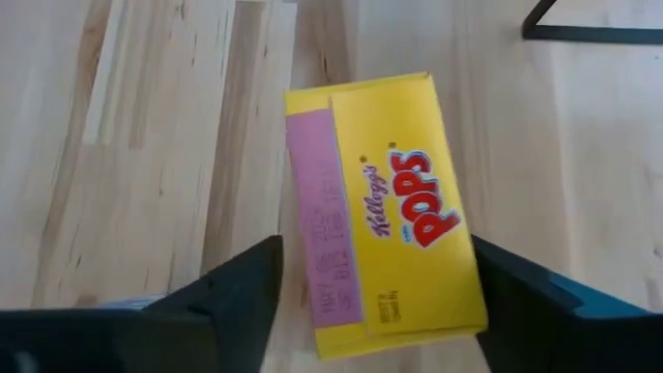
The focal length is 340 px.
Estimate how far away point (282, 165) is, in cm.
21.2
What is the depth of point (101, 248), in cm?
20.1
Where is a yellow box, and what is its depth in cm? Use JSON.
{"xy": [384, 244], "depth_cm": 8.6}
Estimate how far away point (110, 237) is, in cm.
20.2
